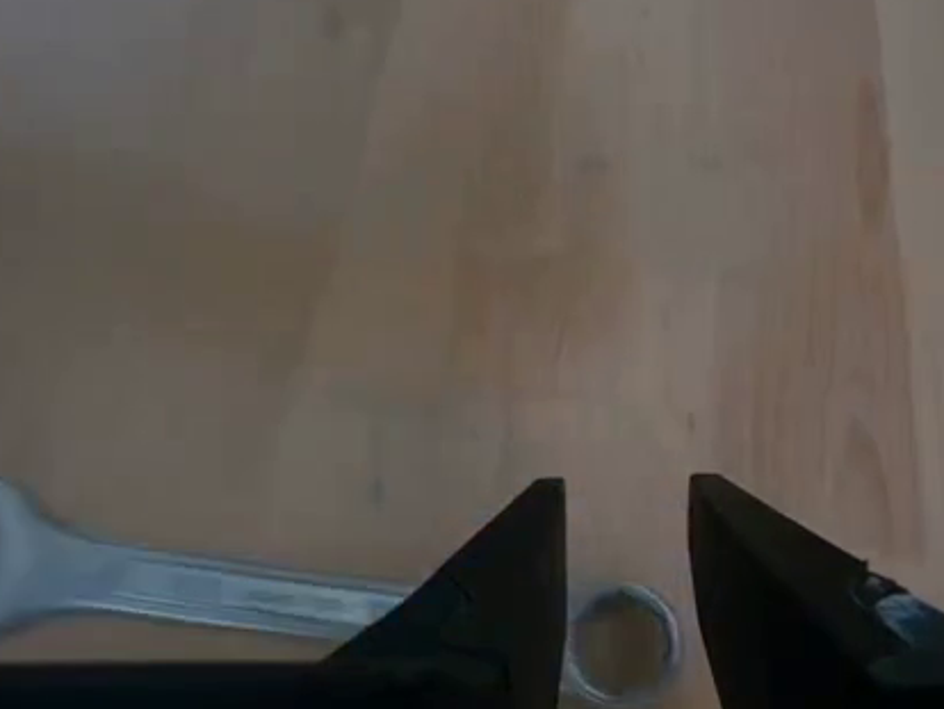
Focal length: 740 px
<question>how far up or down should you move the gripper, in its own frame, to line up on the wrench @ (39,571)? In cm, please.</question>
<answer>You'd move 2.3 centimetres down.</answer>
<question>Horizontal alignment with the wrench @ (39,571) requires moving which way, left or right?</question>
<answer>left</answer>
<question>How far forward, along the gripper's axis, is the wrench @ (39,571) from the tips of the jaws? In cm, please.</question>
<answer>Still 1.7 centimetres.</answer>
